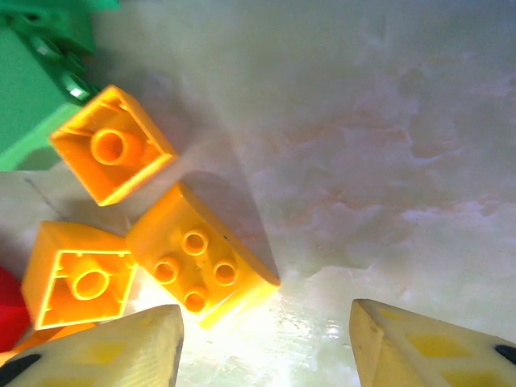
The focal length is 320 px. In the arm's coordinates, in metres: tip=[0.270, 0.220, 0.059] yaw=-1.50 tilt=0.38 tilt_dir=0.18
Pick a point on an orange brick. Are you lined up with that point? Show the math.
Orange brick: at (110, 144)
Spot straight below the gripper: (269, 281)
Gap right in the picture ≈ -0.058 m
Gap up in the picture ≈ 0.055 m
Picture right, in the arm's axes = (cos(yaw), sin(yaw)) = (cos(-1.50), sin(-1.50)) = (0.071, -0.997)
Picture up, in the arm's axes = (-sin(yaw), cos(yaw)) = (0.997, 0.071)
Move = gap right · picture right + gap up · picture up = -0.058 · (0.071, -0.997) + 0.055 · (0.997, 0.071) = (0.051, 0.062) m
Target = tip + move = (0.270, 0.220) + (0.051, 0.062) = (0.321, 0.282) m
Length of the move = √(0.051² + 0.062²) = 0.080 m
Lined up (within 0.02 m)? 0.080 ≥ 0.02, so no
